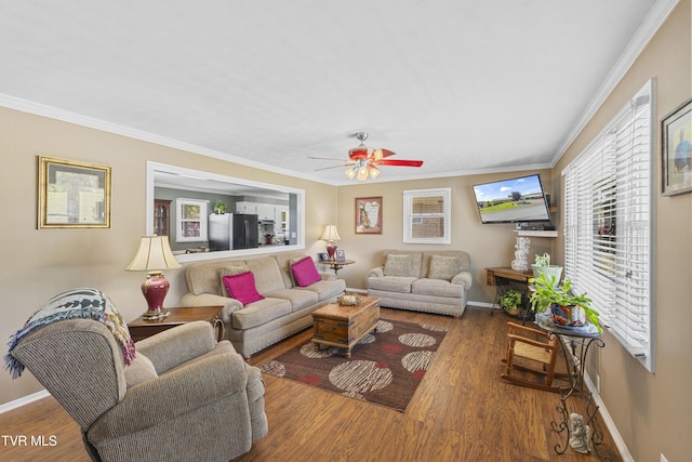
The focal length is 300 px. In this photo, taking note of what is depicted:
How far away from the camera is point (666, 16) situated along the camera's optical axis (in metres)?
1.35

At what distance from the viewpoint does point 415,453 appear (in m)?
1.82

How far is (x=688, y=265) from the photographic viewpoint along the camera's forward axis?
47.4 inches

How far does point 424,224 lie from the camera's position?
18.6 ft

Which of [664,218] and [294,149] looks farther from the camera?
[294,149]

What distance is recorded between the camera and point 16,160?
2.34m

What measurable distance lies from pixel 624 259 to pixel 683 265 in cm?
56

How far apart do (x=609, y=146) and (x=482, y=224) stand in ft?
10.2

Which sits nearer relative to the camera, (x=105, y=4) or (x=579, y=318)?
(x=105, y=4)

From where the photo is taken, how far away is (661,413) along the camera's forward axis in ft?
4.60

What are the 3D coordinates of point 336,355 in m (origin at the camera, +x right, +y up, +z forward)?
(-0.10, -1.34, 3.20)

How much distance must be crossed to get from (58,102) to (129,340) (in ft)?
6.82

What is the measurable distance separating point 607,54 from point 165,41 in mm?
2528

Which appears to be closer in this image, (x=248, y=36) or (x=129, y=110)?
(x=248, y=36)

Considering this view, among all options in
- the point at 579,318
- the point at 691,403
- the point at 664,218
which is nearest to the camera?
the point at 691,403

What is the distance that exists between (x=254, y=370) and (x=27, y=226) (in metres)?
2.24

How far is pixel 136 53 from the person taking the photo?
67.7 inches

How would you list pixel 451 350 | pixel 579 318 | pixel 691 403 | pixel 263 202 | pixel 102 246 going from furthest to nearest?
pixel 263 202, pixel 451 350, pixel 102 246, pixel 579 318, pixel 691 403

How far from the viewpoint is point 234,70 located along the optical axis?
1.93 meters

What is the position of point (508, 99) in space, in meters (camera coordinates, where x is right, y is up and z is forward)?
(1.29, 1.04, 2.34)

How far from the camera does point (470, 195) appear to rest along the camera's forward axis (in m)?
5.22

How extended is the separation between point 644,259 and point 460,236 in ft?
12.5

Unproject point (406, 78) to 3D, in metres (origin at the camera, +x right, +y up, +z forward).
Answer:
(0.41, 1.04, 2.02)
